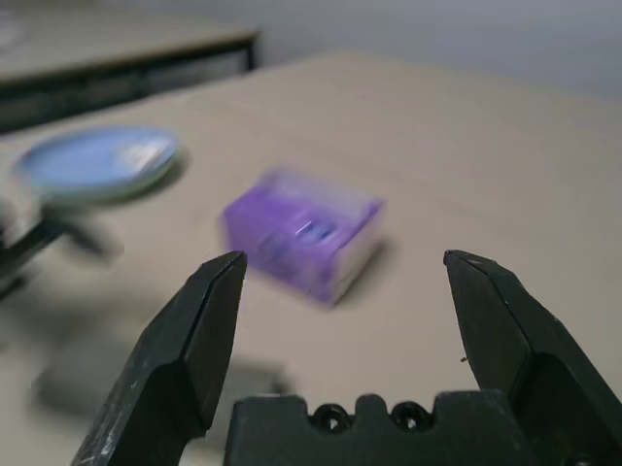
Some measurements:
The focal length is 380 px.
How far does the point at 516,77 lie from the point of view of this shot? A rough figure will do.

964 mm

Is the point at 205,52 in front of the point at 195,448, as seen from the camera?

no

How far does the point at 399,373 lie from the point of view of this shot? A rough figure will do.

284 mm

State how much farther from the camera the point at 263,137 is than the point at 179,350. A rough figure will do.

564 mm

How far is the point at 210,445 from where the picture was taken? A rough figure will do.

237 mm

